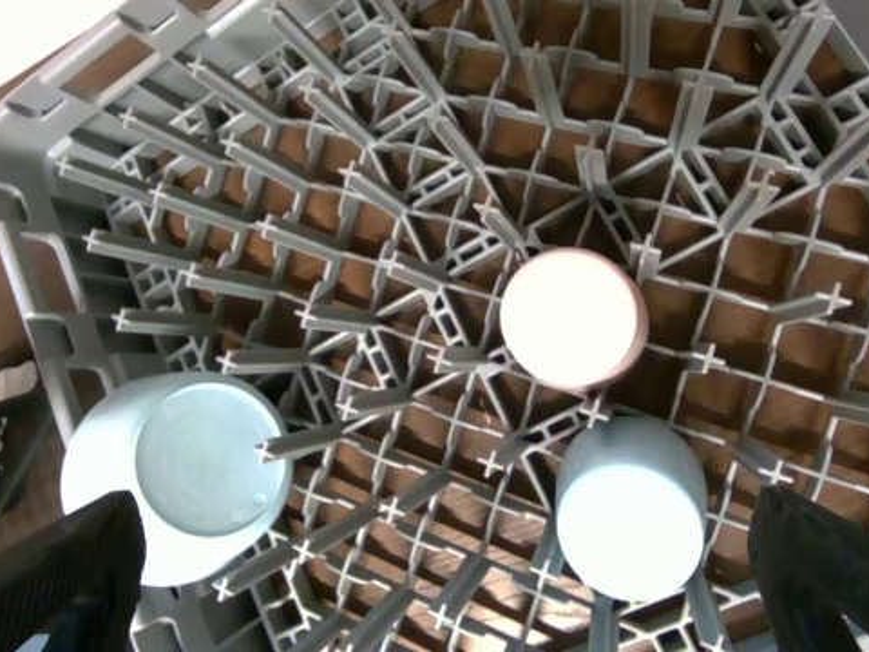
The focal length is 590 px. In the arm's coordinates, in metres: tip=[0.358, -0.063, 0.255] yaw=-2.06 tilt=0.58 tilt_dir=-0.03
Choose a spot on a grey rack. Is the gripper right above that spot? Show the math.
Grey rack: at (285, 172)
Going straight down, the gripper lands at: (575, 423)
Offset right in the picture ≈ -0.171 m
Offset up in the picture ≈ 0.148 m
Picture right, in the arm's axes = (cos(yaw), sin(yaw)) = (cos(-2.06), sin(-2.06)) = (-0.470, -0.883)
Picture up, in the arm's axes = (-sin(yaw), cos(yaw)) = (0.883, -0.470)
Move = offset right × picture right + offset up × picture up = -0.171 × (-0.470, -0.883) + 0.148 × (0.883, -0.470) = (0.211, 0.081) m
Target = tip + move = (0.358, -0.063) + (0.211, 0.081) = (0.569, 0.018) m
Length of the move = √(0.211² + 0.081²) = 0.226 m
Lined up (within 0.02 m)? 0.226 ≥ 0.02, so no
